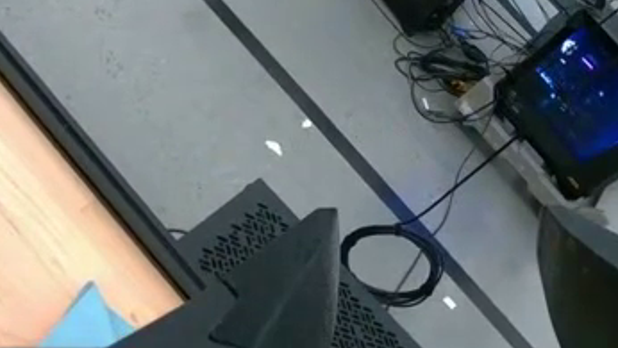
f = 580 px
Relative to the camera, is pixel [27, 336] nearer than pixel [540, 202]? Yes.
does the camera sit more than 300 cm from pixel [418, 165] No.
camera to pixel [152, 179] longer than camera to pixel [197, 22]? No.
